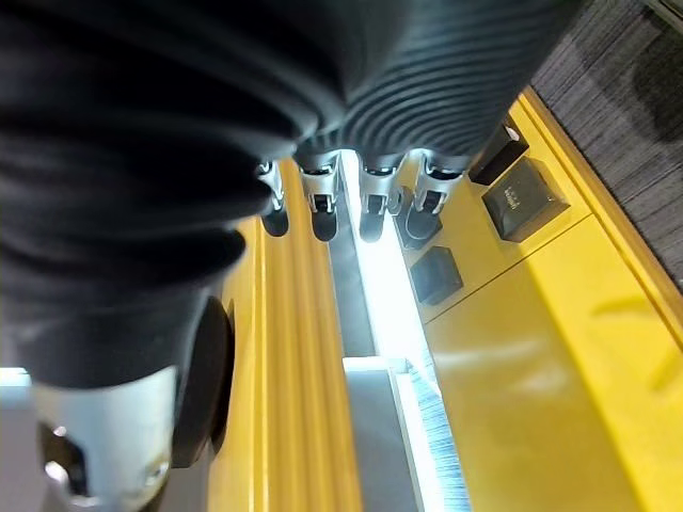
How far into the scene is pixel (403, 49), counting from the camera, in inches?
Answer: Pixel (403, 49) has a depth from the camera of 2.6 in.
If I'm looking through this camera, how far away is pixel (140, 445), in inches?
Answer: The z-distance from the camera to pixel (140, 445) is 3.7 in.
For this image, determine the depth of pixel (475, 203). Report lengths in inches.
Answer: Pixel (475, 203) is at a depth of 27.2 in.
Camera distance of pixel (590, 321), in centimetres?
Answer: From where the picture was taken, pixel (590, 321) is about 49.8 cm away.
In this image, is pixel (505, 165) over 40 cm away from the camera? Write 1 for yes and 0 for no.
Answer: 1
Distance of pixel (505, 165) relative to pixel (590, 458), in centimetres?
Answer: The vector from pixel (590, 458) to pixel (505, 165) has a length of 48.6 cm.
